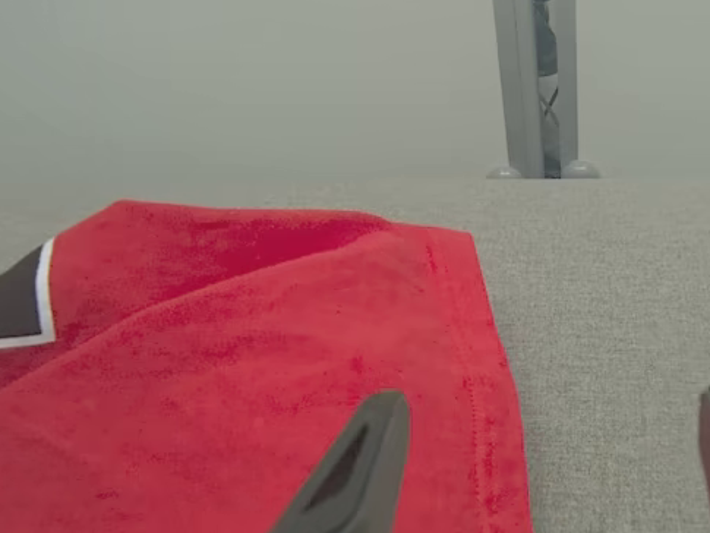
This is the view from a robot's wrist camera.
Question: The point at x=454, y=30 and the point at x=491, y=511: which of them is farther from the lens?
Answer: The point at x=454, y=30.

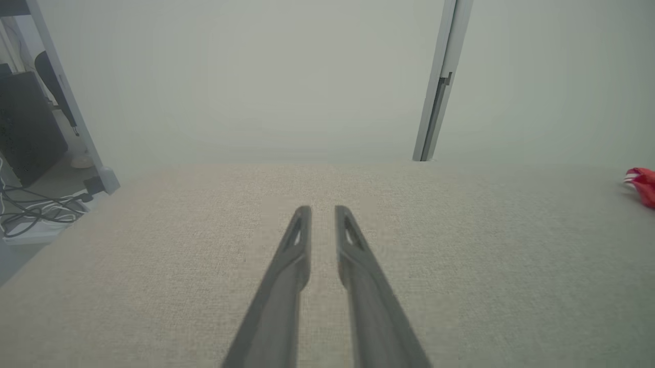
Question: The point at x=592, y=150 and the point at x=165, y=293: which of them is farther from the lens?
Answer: The point at x=592, y=150.

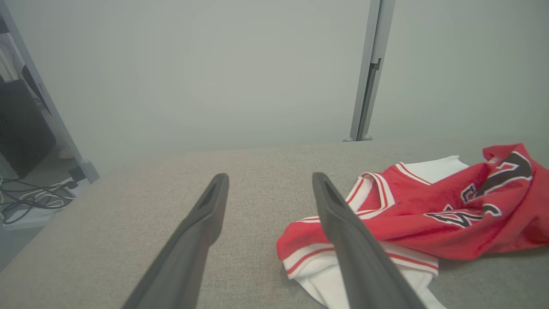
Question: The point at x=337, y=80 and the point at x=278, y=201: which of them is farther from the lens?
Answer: The point at x=337, y=80.

